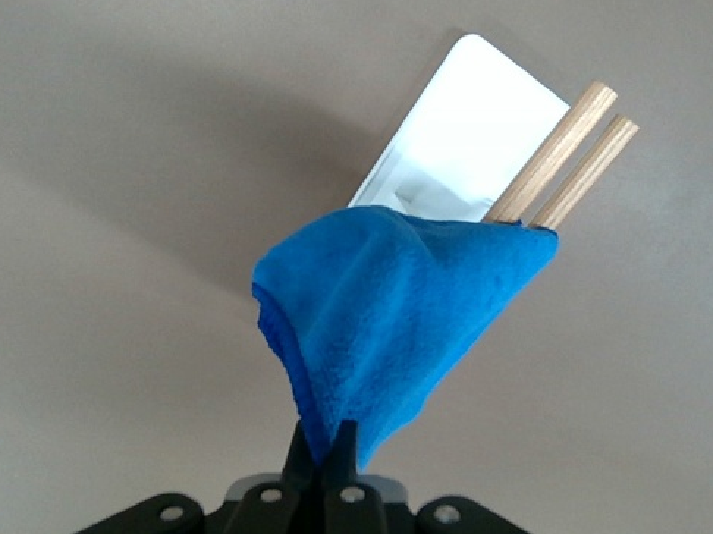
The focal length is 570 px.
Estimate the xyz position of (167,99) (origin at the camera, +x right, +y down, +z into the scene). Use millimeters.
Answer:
(-122, -108, 366)

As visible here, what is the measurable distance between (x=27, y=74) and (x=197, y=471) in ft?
1.101

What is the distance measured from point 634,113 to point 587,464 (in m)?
0.344

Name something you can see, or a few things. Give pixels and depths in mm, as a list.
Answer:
- rods (587,175): 315 mm
- towel (388,327): 163 mm

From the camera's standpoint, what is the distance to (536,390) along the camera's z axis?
1.686ft

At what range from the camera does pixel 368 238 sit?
0.174m

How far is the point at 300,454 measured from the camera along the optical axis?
0.141 meters

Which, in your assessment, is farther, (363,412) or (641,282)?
(641,282)

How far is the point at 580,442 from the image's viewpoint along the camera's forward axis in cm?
55.0

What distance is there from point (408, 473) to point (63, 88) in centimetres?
42.1

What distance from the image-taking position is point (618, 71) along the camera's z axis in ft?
1.326

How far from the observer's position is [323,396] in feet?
0.464

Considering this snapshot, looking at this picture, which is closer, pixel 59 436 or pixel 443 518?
pixel 443 518

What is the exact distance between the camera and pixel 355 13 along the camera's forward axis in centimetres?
36.2

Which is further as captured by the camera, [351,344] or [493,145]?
[493,145]

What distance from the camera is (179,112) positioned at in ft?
1.213

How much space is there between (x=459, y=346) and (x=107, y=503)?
17.08 inches

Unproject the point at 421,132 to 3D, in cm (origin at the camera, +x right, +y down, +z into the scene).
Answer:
(4.6, -9.4, 39.5)
